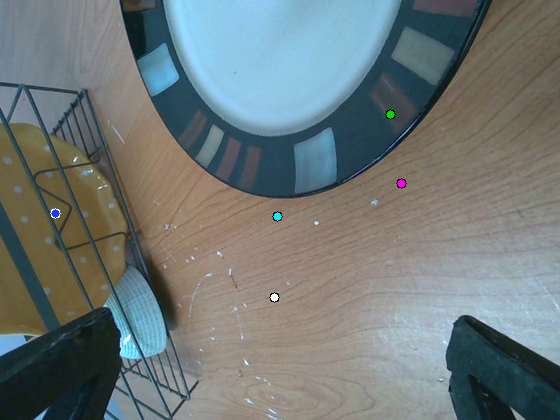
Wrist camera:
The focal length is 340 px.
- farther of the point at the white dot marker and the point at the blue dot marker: the point at the blue dot marker
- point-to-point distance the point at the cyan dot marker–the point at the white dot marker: 7.0 cm
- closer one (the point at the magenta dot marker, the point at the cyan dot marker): the point at the magenta dot marker
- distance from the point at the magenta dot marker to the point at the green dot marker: 4.4 cm
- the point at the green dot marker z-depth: 13.3 cm
